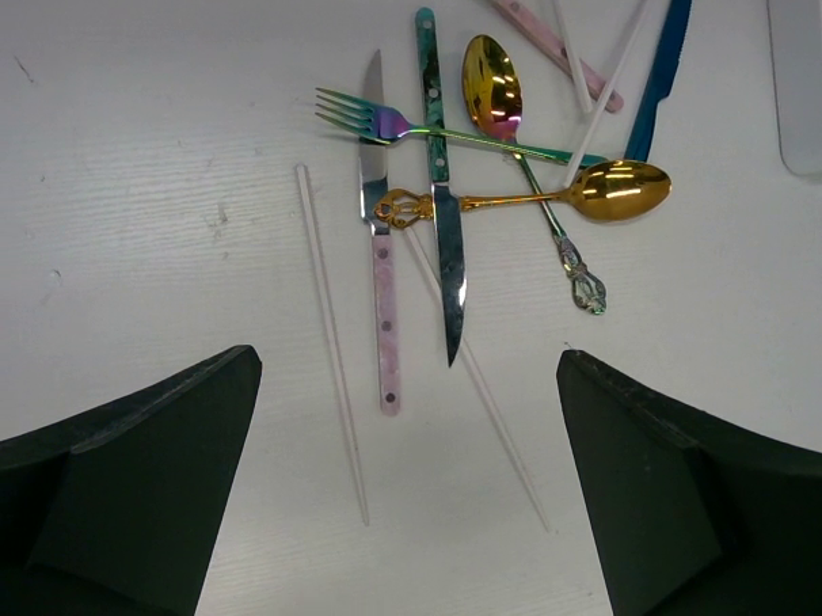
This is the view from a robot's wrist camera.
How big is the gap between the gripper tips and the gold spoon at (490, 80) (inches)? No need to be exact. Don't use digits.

Ten inches.

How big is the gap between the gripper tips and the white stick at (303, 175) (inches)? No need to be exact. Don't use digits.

Eight inches.

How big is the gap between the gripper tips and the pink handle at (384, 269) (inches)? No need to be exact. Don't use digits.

Eight inches.

